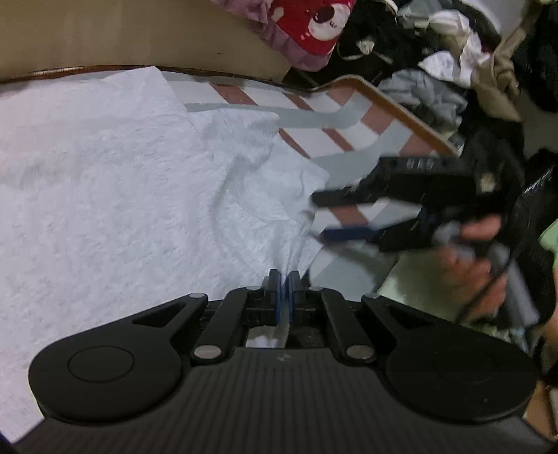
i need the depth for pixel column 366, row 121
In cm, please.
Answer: Looks like 61.8cm.
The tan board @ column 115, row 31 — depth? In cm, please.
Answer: Depth: 22.4cm.
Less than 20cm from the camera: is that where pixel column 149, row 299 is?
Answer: yes
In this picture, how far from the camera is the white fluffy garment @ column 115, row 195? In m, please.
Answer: About 0.152m.
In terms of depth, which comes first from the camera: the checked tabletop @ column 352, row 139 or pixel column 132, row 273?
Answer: The closer one is pixel column 132, row 273.
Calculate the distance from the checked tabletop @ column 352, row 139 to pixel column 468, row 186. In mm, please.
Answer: 431mm
